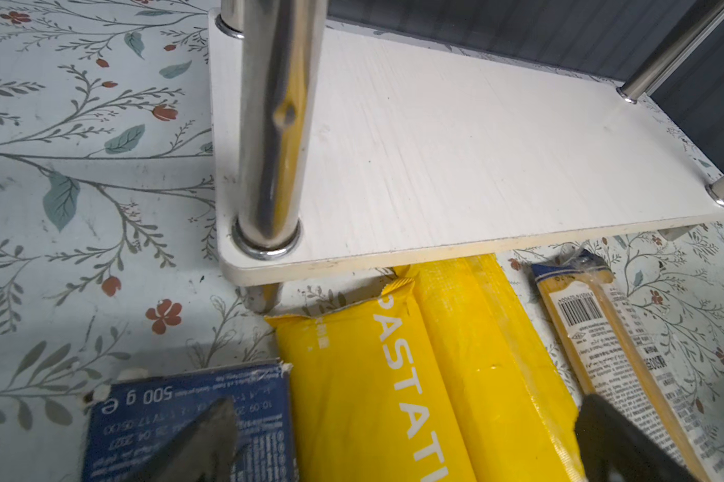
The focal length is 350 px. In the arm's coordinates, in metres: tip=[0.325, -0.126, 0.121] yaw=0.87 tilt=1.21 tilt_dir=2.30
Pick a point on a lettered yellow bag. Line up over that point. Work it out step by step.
Lettered yellow bag: at (367, 416)
Where the gripper would land: (343, 461)
Offset right in the image ≈ 0.009 m
Offset up in the image ≈ 0.017 m
Image right, in the arm's axes = (cos(yaw), sin(yaw)) = (cos(0.87), sin(0.87)) = (0.645, 0.764)
Image up, in the arm's axes = (-sin(yaw), cos(yaw)) = (-0.764, 0.645)
Move = offset right × image right + offset up × image up = 0.009 × (0.645, 0.764) + 0.017 × (-0.764, 0.645) = (-0.007, 0.018) m
Goal = tip + move = (0.325, -0.126) + (-0.007, 0.018) = (0.318, -0.108) m
Distance to move = √((-0.007)² + 0.018²) = 0.019 m
Lined up before the move (within 0.02 m)? 0.019 < 0.02, so yes
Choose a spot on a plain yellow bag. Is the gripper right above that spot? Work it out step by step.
Plain yellow bag: at (490, 362)
Where the gripper would land: (343, 461)
Offset right in the image ≈ 0.083 m
Offset up in the image ≈ 0.049 m
Image right, in the arm's axes = (cos(yaw), sin(yaw)) = (cos(0.87), sin(0.87)) = (0.645, 0.764)
Image up, in the arm's axes = (-sin(yaw), cos(yaw)) = (-0.764, 0.645)
Move = offset right × image right + offset up × image up = 0.083 × (0.645, 0.764) + 0.049 × (-0.764, 0.645) = (0.016, 0.095) m
Goal = tip + move = (0.325, -0.126) + (0.016, 0.095) = (0.341, -0.031) m
Distance to move = √(0.016² + 0.095²) = 0.096 m
Lined up (within 0.02 m)? 0.096 ≥ 0.02, so no
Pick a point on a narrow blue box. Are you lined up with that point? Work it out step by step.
Narrow blue box: at (190, 405)
Where the gripper would land: (343, 461)
Offset right in the image ≈ -0.066 m
Offset up in the image ≈ 0.013 m
Image right, in the arm's axes = (cos(yaw), sin(yaw)) = (cos(0.87), sin(0.87)) = (0.645, 0.764)
Image up, in the arm's axes = (-sin(yaw), cos(yaw)) = (-0.764, 0.645)
Move = offset right × image right + offset up × image up = -0.066 × (0.645, 0.764) + 0.013 × (-0.764, 0.645) = (-0.053, -0.042) m
Goal = tip + move = (0.325, -0.126) + (-0.053, -0.042) = (0.272, -0.168) m
Distance to move = √((-0.053)² + (-0.042)²) = 0.068 m
Lined up (within 0.02 m)? 0.068 ≥ 0.02, so no
